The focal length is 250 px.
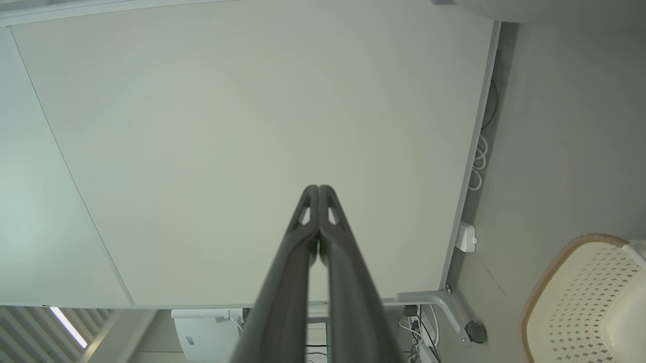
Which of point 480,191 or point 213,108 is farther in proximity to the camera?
point 480,191

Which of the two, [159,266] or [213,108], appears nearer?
[213,108]

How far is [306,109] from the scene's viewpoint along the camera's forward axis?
2.046ft

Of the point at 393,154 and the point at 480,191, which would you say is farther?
the point at 480,191

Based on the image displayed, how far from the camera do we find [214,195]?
72.0cm

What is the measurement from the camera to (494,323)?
716 mm

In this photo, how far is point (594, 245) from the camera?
0.314 metres

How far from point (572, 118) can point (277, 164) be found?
658 mm

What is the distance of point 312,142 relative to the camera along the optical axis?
66.1cm

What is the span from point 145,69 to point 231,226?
18.52 inches

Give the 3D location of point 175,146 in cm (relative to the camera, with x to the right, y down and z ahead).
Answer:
(-38.7, -8.7, 65.3)

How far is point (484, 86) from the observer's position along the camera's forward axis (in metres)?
0.612

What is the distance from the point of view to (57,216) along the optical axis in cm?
73.2

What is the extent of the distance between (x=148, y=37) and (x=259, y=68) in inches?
10.10

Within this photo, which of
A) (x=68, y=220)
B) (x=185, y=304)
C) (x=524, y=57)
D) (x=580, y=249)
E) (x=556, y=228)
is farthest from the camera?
(x=185, y=304)

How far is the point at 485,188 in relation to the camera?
741 millimetres

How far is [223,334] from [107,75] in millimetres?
990

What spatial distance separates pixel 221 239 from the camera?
30.94 inches

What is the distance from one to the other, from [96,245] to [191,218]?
359 mm

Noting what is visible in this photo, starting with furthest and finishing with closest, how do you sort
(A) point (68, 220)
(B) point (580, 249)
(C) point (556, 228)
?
(A) point (68, 220) → (C) point (556, 228) → (B) point (580, 249)

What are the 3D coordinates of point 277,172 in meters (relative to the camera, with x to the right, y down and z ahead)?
(-0.122, -0.018, 0.694)

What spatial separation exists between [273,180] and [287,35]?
36.7 cm

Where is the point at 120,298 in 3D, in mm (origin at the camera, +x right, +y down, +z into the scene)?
(-741, 441, 879)
